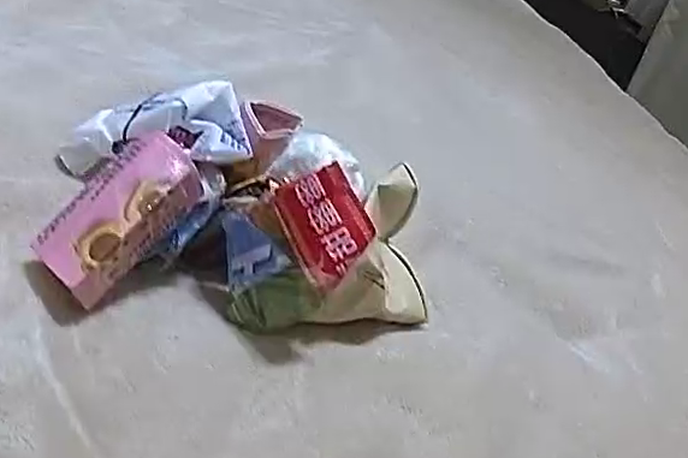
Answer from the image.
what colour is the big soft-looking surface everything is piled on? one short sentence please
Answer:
it's a pale greyish beige.
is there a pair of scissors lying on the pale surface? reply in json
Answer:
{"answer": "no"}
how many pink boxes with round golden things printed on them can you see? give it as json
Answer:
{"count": 1}
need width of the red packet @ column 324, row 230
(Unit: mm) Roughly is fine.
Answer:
approx. 31 millimetres
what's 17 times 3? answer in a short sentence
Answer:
17 times 3 is 51.
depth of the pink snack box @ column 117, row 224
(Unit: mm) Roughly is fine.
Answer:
approx. 252 millimetres
